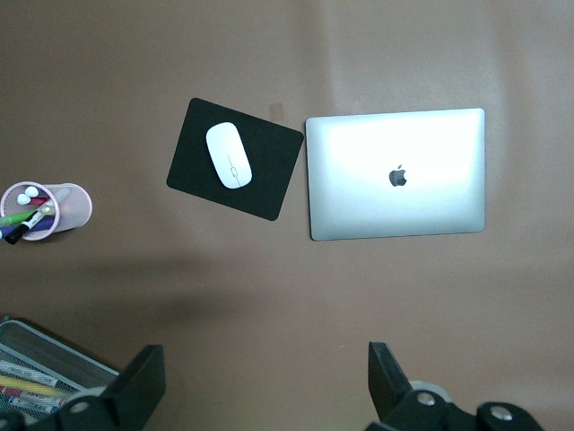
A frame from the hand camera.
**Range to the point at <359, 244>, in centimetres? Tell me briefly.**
Maybe 61.4 cm.

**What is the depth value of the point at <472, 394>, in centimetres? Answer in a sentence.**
The camera is 63.6 cm from the point at <472, 394>.

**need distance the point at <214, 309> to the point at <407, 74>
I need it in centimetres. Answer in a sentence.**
The distance is about 53.0 cm.

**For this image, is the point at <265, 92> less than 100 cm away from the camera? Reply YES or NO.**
YES.

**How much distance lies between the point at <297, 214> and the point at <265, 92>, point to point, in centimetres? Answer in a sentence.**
They're about 21.5 cm apart.

